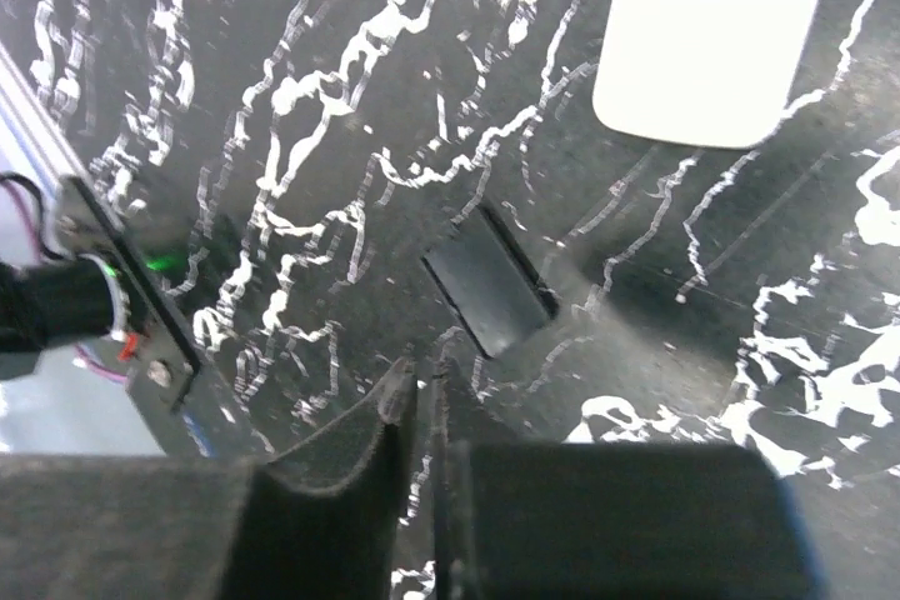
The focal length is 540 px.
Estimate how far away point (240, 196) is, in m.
0.311
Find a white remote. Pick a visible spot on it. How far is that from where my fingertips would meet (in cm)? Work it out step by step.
Where the fingertips would meet: at (422, 369), depth ≈ 14.9 cm
White remote: at (698, 55), depth ≈ 15.3 cm
Ahead = object depth - fingertip depth = 15.3 - 14.9 = 0.4 cm
Right of the fingertips ≈ 7.8 cm
Down from the fingertips ≈ -8.9 cm
Distance = √(ahead² + right² + down²) = √(0.4² + 7.8² + (-8.9)²) = 11.8 cm
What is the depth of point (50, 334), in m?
0.359
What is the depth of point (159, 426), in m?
0.433
